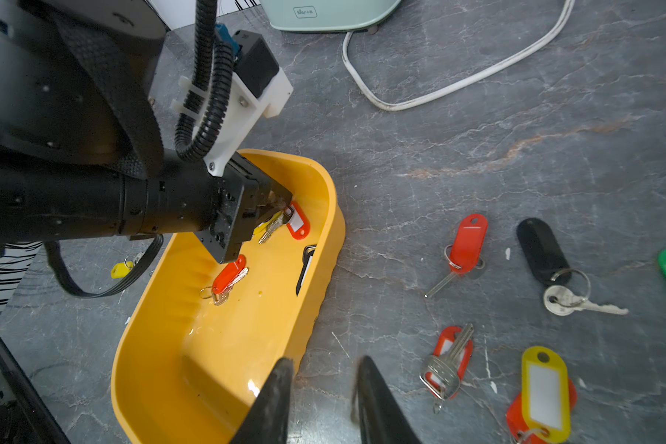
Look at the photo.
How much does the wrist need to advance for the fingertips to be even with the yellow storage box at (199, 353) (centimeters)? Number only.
11.6

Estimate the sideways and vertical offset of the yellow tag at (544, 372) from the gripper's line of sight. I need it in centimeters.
right by 14.0 and down by 6.3

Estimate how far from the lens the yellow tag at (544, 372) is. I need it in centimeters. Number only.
15.8

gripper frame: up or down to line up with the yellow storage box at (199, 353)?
down

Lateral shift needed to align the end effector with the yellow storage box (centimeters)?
left by 13.6

